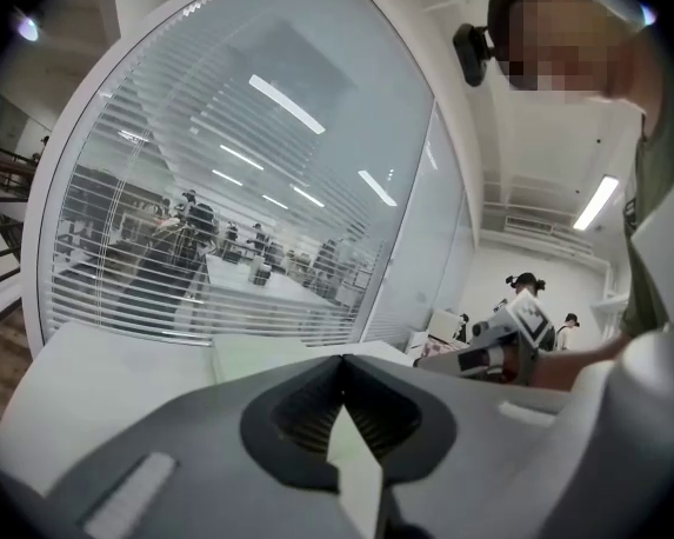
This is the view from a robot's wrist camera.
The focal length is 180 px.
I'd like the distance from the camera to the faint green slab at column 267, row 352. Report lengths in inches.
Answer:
13.6 inches.
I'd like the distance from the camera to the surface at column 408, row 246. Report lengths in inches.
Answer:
35.3 inches.
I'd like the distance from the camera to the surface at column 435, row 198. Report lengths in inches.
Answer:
40.8 inches.
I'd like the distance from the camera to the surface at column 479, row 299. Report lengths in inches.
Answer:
114.1 inches.
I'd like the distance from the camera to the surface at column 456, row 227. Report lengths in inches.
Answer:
61.9 inches.
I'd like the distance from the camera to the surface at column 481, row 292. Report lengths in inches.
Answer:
114.4 inches.
